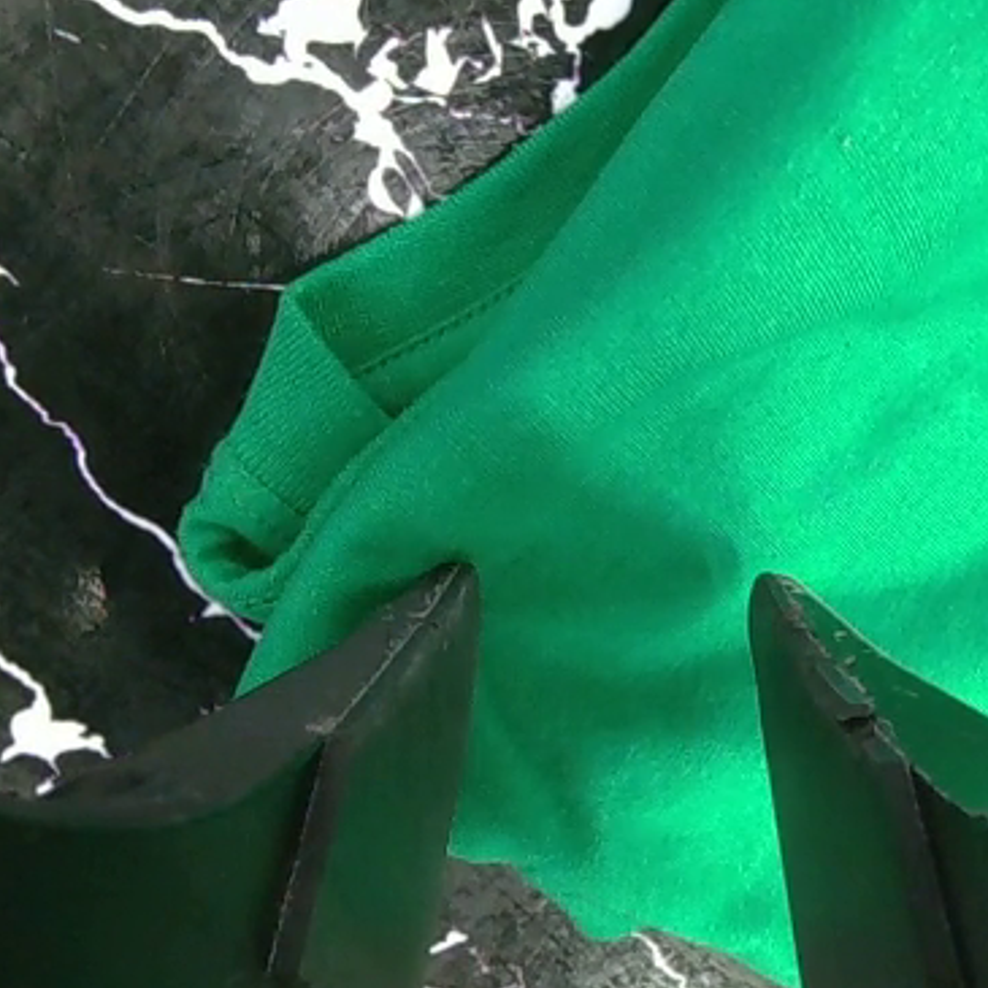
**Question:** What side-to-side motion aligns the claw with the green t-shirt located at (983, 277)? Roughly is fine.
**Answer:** right by 6 cm

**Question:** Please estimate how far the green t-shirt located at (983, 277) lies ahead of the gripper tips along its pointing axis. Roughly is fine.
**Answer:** 4 cm

